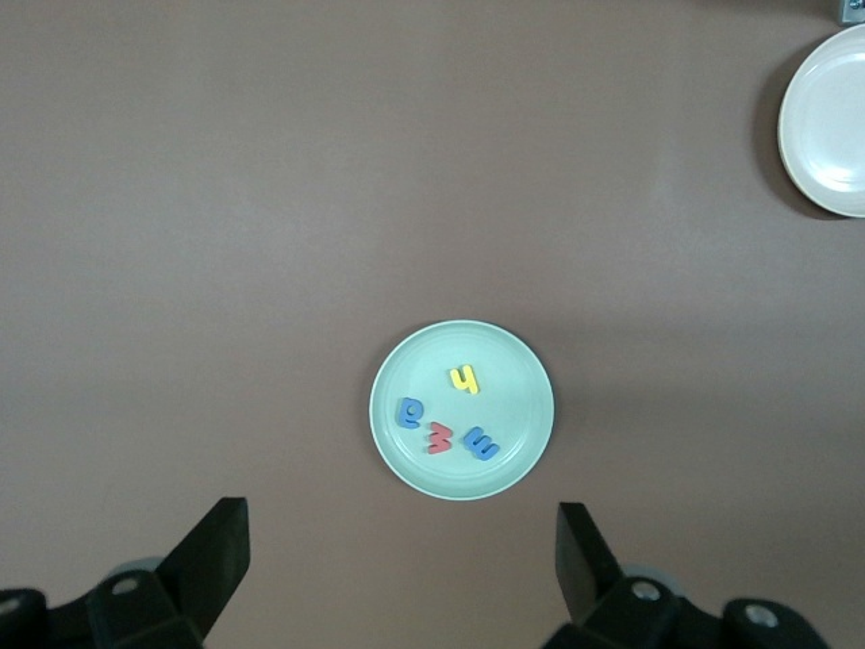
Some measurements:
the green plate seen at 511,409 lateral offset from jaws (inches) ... 4 to the right
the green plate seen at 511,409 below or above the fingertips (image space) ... above
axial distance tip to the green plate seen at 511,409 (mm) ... 422
